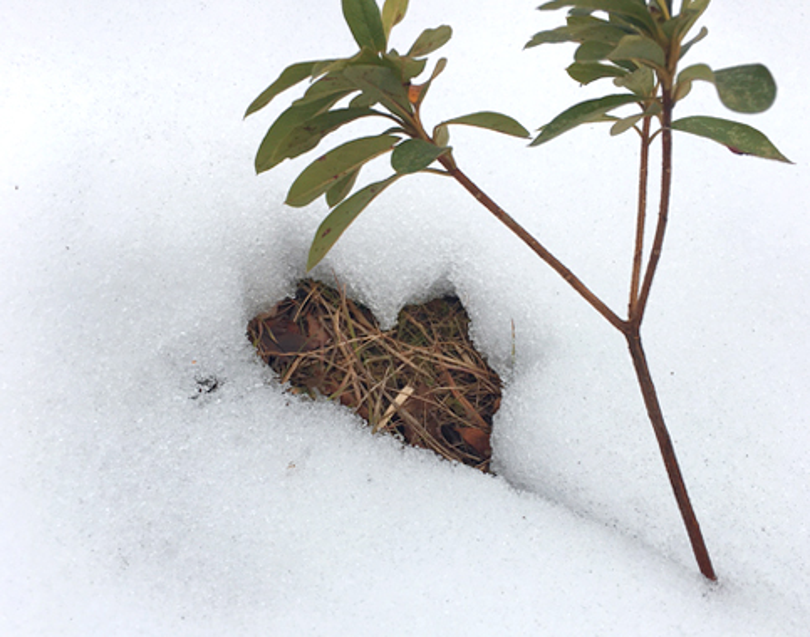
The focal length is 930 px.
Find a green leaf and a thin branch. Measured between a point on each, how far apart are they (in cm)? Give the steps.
Green leaf: pixel (732, 136), depth ≈ 54.3 cm
Thin branch: pixel (663, 201), depth ≈ 56.3 cm
Offset in the image plane ≈ 5.0 cm
Depth offset = 56.3 - 54.3 = 2.0 cm
Straight-line distance = √(offset in the image plane² + depth offset²) = √(5.0² + 2.0²) = 5.4 cm
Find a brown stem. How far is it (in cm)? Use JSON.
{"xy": [669, 451], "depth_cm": 61.2}
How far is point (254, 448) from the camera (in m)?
0.710
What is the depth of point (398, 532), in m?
0.677
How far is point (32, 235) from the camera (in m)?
0.753
